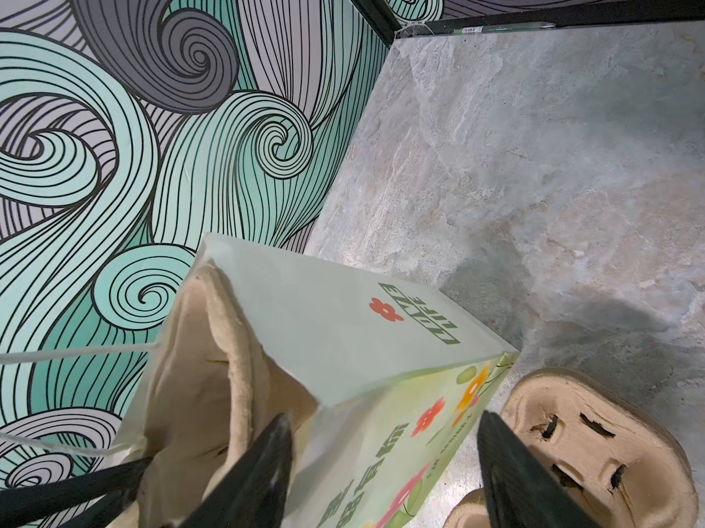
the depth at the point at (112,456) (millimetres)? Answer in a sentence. The point at (112,456) lies at roughly 178 mm from the camera.
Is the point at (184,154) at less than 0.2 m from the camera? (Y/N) N.
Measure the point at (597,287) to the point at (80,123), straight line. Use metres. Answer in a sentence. Going straight from the point at (597,287) to the point at (80,123) covers 0.568 m.
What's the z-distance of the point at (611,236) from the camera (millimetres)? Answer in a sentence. The depth of the point at (611,236) is 244 mm.
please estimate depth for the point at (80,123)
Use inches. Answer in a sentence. Relative to the camera, the point at (80,123) sits at a depth of 14.7 in.
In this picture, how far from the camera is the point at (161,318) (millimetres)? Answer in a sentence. The camera is separated from the point at (161,318) by 513 mm.
